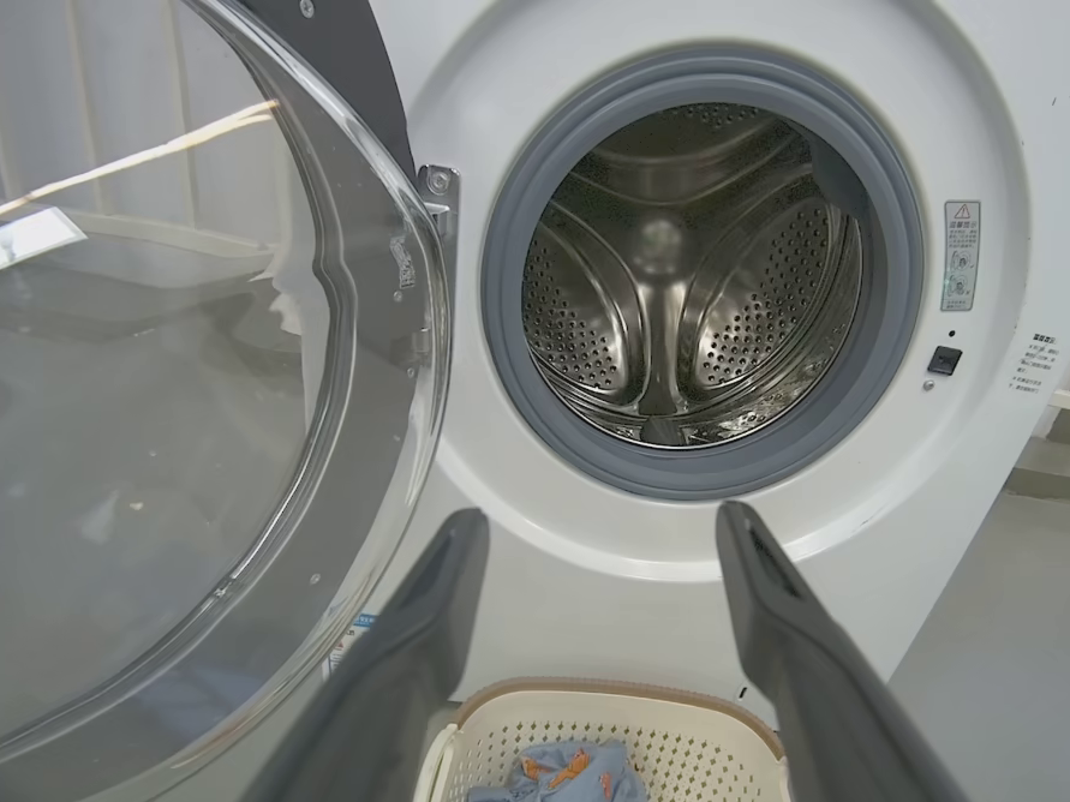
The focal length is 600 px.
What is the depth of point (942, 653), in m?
0.834
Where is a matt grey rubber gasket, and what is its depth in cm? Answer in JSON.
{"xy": [729, 73], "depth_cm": 37.1}
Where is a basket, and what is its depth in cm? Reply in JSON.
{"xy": [707, 758], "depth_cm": 54.3}
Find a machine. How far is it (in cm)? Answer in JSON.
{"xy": [579, 268], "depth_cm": 72.6}
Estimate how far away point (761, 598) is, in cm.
8.8
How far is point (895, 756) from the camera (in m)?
0.065
